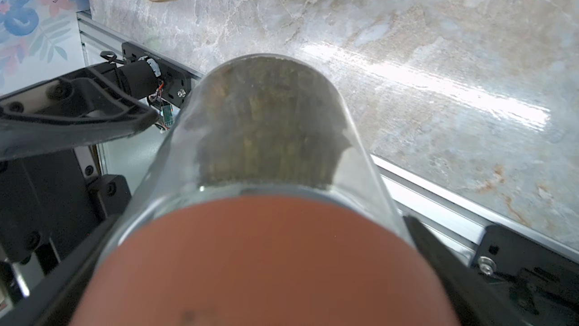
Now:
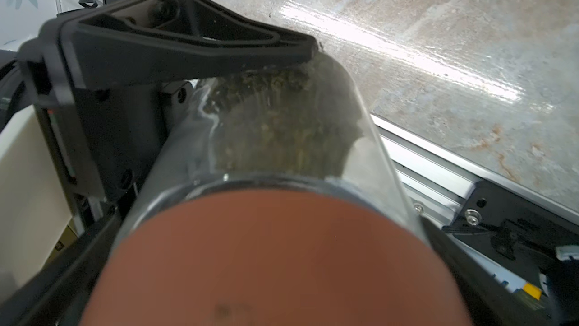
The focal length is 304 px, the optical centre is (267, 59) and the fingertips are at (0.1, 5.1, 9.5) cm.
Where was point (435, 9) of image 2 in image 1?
[421, 50]
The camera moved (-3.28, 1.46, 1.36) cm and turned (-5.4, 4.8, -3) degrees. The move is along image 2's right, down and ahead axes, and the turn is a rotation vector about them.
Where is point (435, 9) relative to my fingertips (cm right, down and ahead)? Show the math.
Match in image 1: (421, 50)
Lens distortion: small
Corrected for the turn = (421, 50) rotated by (5.4, -4.8, 3) degrees = (392, 29)
Disparity in x = 392 - 435 = -43 px
Pixels from centre = 392 - 267 = 125 px
Depth = (focal length × move right - pixels from centre × move ahead) / disparity = (304 × (-3.28) - 125 × 1.36) / (-43) = (-997.12 - 170) / (-43) = -1167.12 / (-43) = 27.1 cm
Right of the camera ≈ 15.0 cm
Down from the camera ≈ -4.1 cm
Offset = (right, down, depth) - fingertips = (15.0, -4.1, 27.1) - (0.1, 5.1, 9.5) = (14.9, -9.2, 17.6) cm
Between the fingers? no
